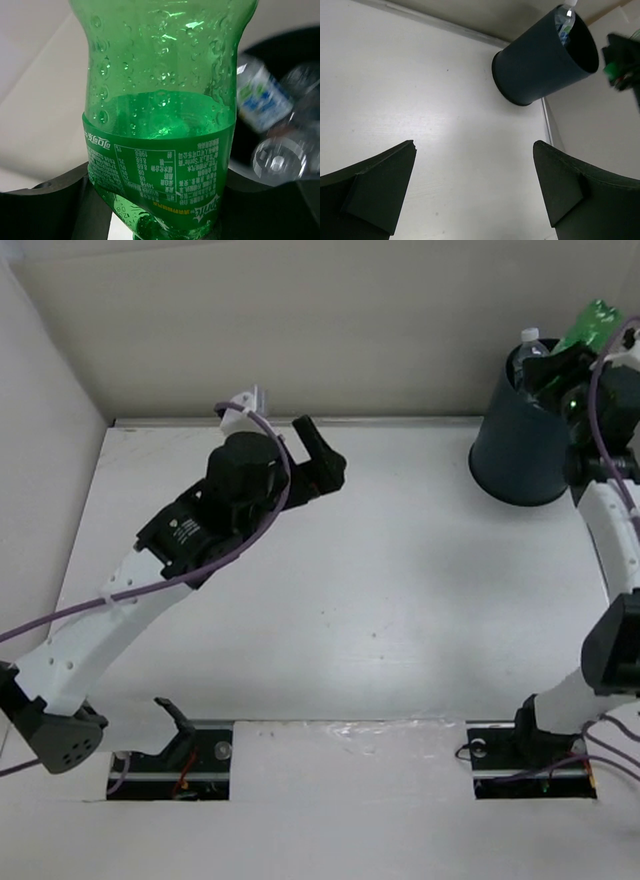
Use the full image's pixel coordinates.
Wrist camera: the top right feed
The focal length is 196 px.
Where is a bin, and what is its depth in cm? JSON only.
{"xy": [540, 65], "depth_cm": 55.5}
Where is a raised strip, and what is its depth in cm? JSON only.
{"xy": [548, 124], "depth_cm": 81.2}
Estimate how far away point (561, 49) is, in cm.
49.6
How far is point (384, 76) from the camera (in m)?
0.48
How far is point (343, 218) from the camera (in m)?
0.07
